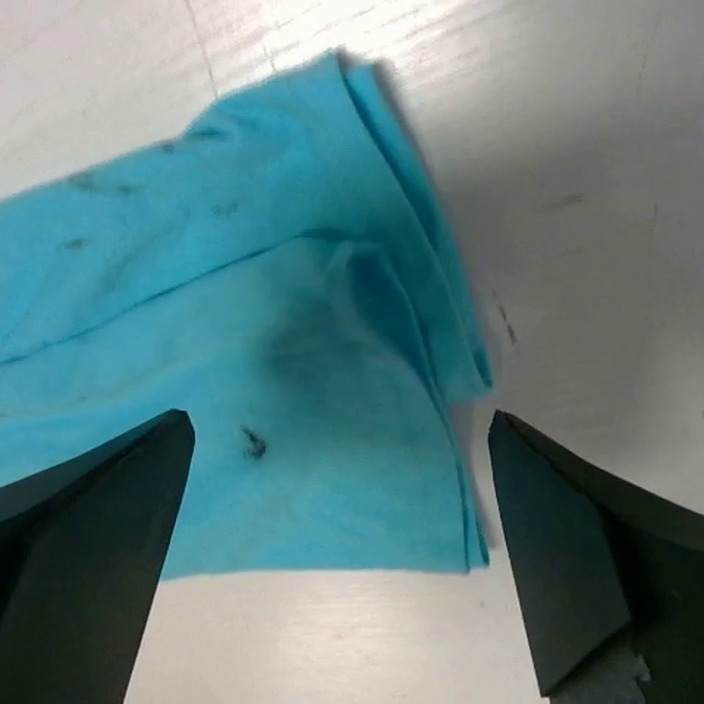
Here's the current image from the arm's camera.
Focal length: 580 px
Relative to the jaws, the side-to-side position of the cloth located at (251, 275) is 3 cm left.
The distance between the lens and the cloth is 17 cm.
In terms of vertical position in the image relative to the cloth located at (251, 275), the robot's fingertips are further down.
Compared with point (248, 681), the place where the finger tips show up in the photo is higher.
